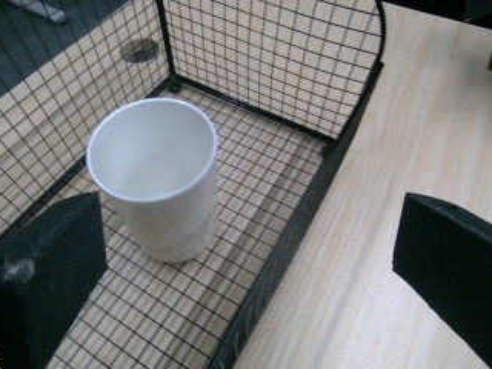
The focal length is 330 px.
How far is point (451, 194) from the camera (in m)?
0.29
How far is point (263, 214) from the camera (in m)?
0.28
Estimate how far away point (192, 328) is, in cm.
23.2
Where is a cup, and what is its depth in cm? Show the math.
Pixel: (152, 143)
Edges: (149, 255), (153, 98)
Span in the image = sqrt((153 - 149)^2 + (255 - 98)^2) = 157 px
Physical span ≈ 10.8 cm
Distance from the camera = focal length * physical span / span in the image = 330 * 10.8 / 157 = 22.7 cm
